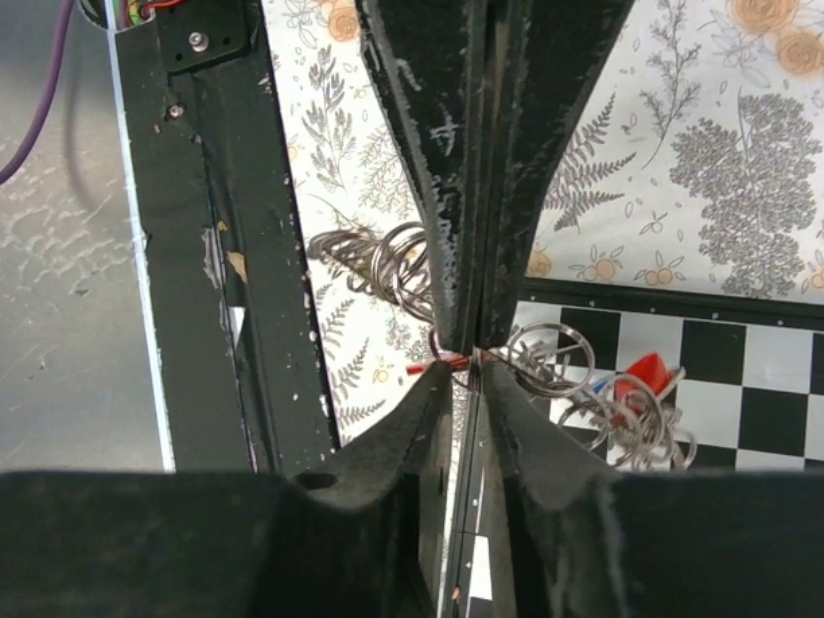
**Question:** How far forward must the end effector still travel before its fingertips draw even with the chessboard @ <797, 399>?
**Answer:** 8.5 cm

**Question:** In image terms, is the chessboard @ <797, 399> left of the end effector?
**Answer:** No

